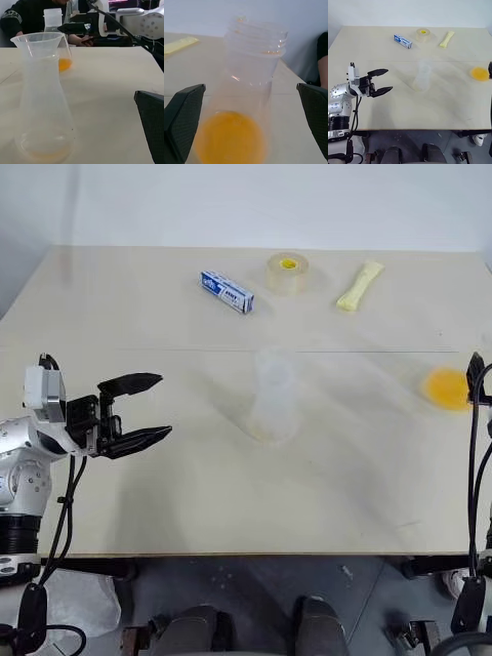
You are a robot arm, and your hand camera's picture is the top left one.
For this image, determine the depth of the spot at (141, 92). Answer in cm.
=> Roughly 10.4 centimetres.
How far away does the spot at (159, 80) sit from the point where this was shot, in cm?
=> Roughly 48.7 centimetres.
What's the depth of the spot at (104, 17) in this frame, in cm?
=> Roughly 43.4 centimetres.
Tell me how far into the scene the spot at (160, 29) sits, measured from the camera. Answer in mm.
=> Roughly 409 millimetres.
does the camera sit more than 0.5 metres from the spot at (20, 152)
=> No.
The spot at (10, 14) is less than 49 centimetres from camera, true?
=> No.
